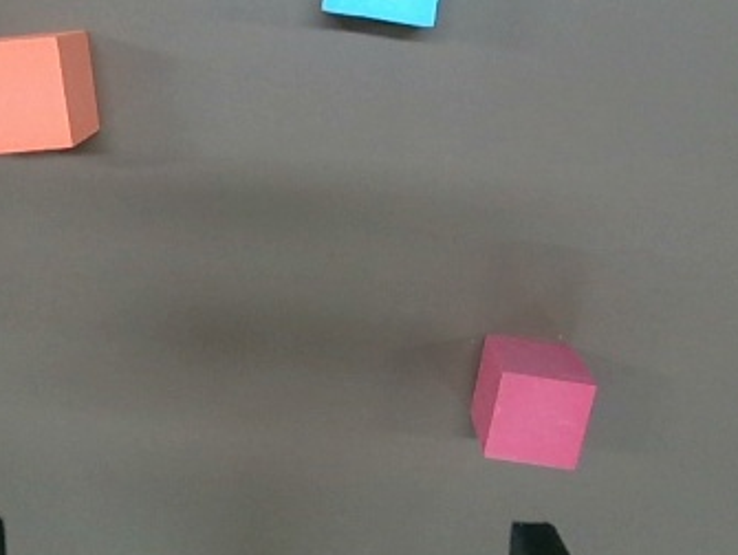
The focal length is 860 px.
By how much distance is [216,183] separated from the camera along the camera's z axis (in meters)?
0.537

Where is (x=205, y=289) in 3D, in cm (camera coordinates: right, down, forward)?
(-10.8, 0.7, 56.0)

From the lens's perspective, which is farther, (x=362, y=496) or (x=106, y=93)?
(x=362, y=496)

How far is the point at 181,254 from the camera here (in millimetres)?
551

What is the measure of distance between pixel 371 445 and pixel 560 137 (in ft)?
0.802

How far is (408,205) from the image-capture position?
546mm

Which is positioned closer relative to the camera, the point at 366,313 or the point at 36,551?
the point at 366,313

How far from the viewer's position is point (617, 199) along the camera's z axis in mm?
550

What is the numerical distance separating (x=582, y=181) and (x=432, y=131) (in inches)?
3.97

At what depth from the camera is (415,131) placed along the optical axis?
20.88 inches

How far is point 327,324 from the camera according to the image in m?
0.571

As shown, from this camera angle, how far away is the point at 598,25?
1.686 feet

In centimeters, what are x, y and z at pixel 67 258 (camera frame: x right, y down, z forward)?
(-19.8, -1.2, 54.9)

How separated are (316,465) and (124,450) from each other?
0.134 meters

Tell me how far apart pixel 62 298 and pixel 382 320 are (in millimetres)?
213

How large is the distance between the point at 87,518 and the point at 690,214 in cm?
46.4

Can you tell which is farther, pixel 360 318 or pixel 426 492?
pixel 426 492

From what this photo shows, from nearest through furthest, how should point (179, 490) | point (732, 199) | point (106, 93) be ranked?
point (106, 93) → point (732, 199) → point (179, 490)

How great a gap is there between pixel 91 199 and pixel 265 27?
6.17 inches

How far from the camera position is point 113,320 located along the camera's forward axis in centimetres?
56.4

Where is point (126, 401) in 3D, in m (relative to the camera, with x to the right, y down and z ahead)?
(-0.167, 0.085, 0.584)

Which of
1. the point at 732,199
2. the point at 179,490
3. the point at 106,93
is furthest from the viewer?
the point at 179,490

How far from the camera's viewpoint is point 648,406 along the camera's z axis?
1.966 feet
